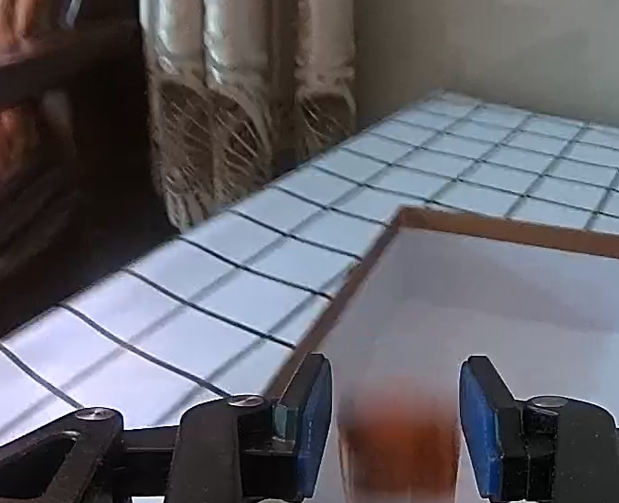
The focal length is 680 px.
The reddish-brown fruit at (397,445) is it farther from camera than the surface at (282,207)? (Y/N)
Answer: N
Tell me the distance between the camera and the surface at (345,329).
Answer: 24.5 cm, roughly.
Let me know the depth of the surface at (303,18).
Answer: Around 61.0 cm.
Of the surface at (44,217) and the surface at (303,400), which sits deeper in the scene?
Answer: It would be the surface at (44,217).
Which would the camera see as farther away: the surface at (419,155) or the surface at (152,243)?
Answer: That would be the surface at (152,243).
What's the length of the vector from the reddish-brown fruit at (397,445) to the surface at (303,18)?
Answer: They're about 54.1 cm apart.
